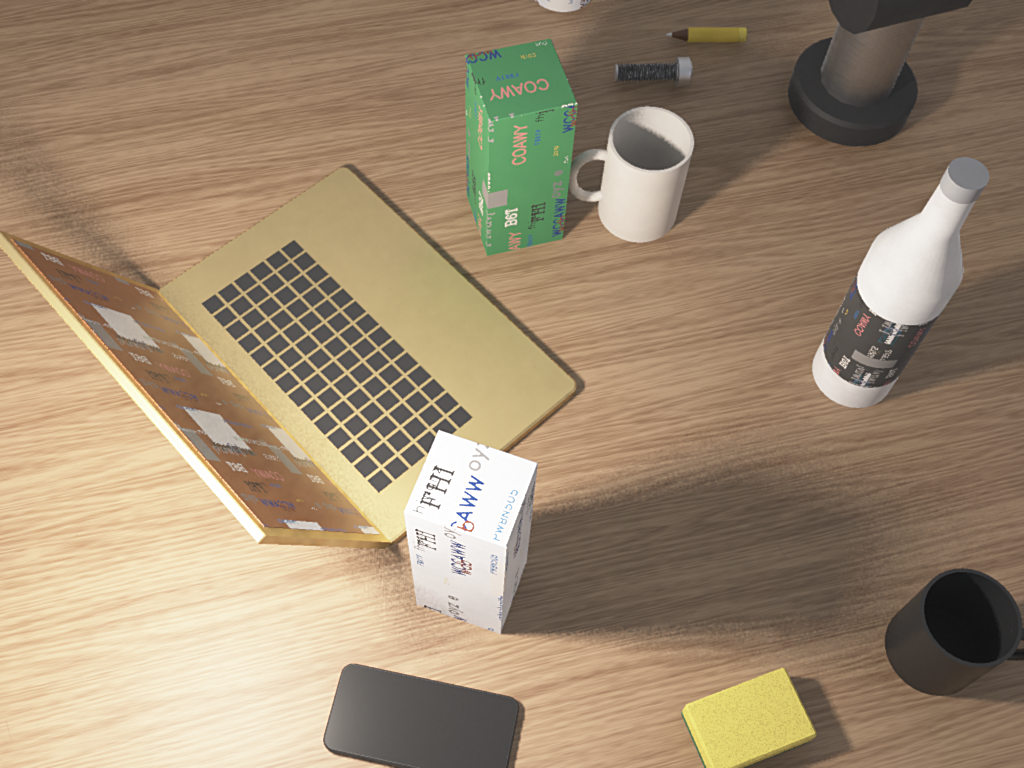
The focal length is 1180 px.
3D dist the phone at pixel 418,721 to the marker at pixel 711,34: 805 mm.
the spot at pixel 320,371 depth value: 1097 mm.
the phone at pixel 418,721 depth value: 954 mm.
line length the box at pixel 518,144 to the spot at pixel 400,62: 320 mm.
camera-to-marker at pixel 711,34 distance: 1310 mm.
